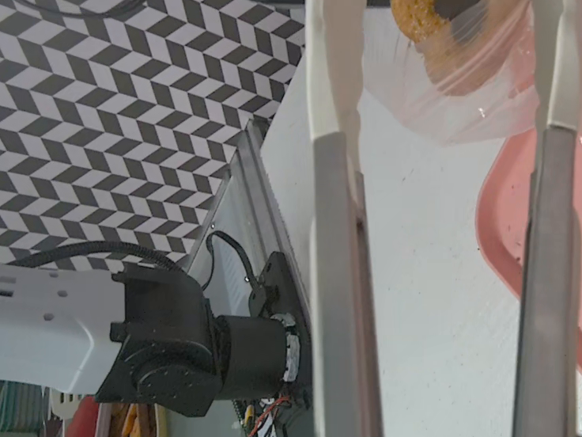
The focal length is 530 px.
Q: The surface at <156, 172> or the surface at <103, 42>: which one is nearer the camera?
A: The surface at <103, 42>.
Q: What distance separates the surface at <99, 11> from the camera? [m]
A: 0.556 m.
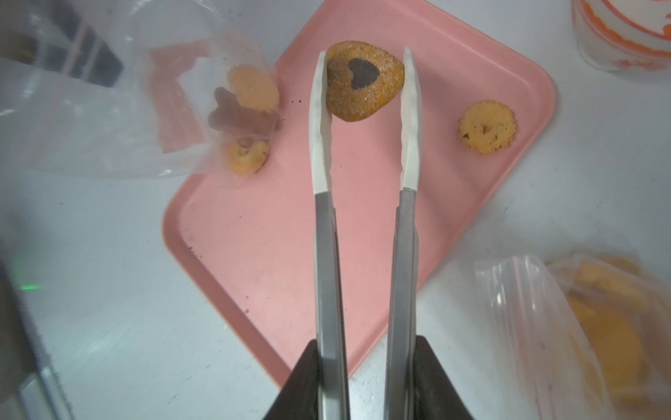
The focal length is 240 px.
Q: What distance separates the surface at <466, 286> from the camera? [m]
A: 0.177 m.
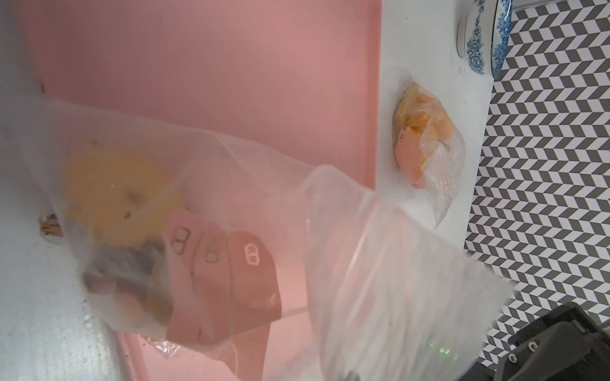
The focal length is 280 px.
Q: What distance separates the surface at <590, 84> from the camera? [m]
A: 0.566 m.
